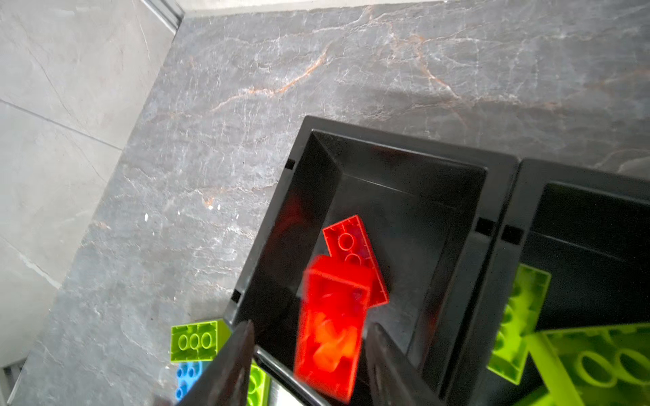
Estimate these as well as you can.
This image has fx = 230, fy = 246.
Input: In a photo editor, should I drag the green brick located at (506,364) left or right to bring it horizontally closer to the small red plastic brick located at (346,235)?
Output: left
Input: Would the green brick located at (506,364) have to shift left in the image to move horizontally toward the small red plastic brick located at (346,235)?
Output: yes
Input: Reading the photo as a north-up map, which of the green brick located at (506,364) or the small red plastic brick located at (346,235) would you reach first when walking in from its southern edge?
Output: the green brick
